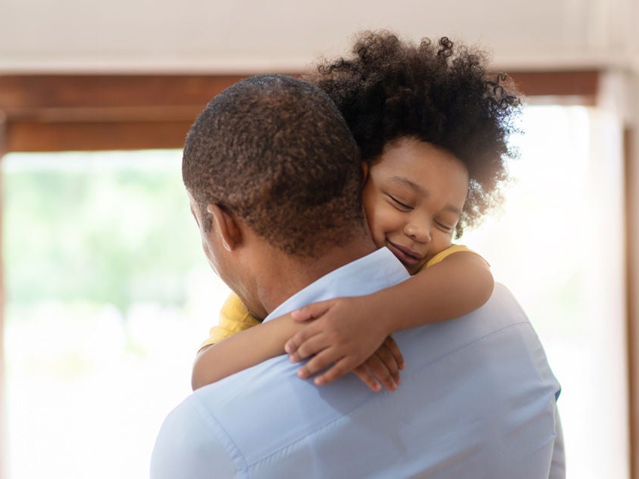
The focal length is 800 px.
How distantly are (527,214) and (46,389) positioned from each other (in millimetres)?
1826

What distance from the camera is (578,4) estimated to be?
2766 millimetres

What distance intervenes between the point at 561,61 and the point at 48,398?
2138 millimetres

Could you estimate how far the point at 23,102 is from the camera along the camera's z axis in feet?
8.85

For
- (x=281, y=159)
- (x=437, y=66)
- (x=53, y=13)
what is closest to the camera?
(x=281, y=159)

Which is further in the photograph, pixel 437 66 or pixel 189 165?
pixel 437 66

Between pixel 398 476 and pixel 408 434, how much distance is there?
40mm

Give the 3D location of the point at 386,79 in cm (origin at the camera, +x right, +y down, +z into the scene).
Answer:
(9, -23, 114)

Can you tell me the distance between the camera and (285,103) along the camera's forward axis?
789 millimetres

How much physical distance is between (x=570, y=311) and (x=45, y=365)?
1.90m

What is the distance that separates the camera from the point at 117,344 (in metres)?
2.86

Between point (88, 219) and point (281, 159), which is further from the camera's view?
point (88, 219)

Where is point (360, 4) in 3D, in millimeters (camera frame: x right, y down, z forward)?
(141, -802, 2732)

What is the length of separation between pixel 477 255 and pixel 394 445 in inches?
14.8

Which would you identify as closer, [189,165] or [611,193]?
[189,165]

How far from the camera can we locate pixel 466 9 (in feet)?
9.00

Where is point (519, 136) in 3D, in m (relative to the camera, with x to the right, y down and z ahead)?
(0.31, -0.16, 1.25)

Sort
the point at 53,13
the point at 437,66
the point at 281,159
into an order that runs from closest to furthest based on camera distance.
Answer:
1. the point at 281,159
2. the point at 437,66
3. the point at 53,13

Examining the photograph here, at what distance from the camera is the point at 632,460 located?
281 cm

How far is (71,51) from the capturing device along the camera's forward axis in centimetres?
271

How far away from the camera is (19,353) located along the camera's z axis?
2818mm

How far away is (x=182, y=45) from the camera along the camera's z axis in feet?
8.93

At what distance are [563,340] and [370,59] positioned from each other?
2.02 m
